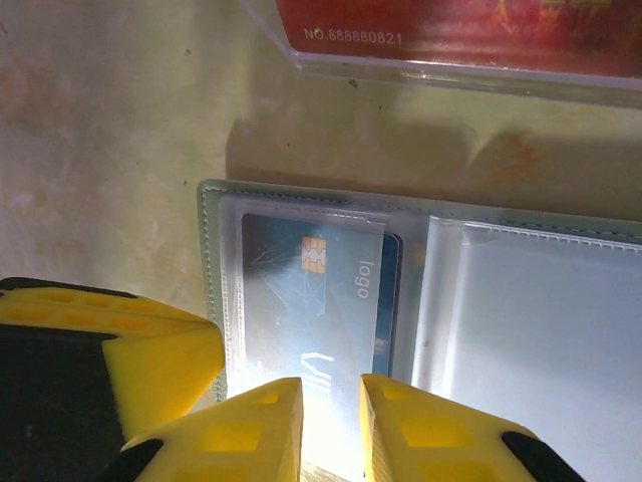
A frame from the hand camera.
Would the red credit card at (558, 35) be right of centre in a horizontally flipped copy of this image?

no

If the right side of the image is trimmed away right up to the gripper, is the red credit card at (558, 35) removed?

yes

